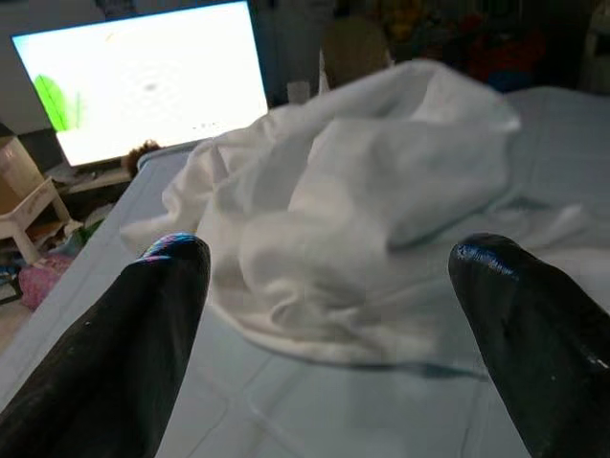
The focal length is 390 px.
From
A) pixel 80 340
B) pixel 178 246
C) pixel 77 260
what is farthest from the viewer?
pixel 77 260

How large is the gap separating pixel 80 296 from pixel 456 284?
0.318 meters

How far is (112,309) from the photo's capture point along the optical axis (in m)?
0.067

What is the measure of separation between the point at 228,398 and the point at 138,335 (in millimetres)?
155

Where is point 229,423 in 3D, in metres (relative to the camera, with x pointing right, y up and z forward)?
(-0.037, -0.096, 0.192)

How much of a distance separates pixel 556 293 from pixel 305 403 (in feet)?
0.498

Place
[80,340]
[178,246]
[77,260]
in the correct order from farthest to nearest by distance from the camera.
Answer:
1. [77,260]
2. [178,246]
3. [80,340]

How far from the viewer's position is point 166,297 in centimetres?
7.5

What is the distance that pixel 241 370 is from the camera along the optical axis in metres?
0.218

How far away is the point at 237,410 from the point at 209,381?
0.089 feet

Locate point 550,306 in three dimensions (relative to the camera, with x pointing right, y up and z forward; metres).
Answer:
(0.044, -0.014, 0.070)

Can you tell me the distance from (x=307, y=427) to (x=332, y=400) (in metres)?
0.018

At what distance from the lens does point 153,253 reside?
0.083 meters

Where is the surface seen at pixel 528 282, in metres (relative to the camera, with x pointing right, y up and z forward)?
(0.043, -0.010, 0.075)

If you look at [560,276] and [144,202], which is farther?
[144,202]

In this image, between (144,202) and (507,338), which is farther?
(144,202)

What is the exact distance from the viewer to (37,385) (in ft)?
0.200

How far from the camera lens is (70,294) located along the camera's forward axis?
0.327 meters

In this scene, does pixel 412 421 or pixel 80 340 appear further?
pixel 412 421

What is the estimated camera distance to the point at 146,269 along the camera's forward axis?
7.6cm

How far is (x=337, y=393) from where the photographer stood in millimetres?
197

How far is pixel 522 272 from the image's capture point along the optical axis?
7.7cm

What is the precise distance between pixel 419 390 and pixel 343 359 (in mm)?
42
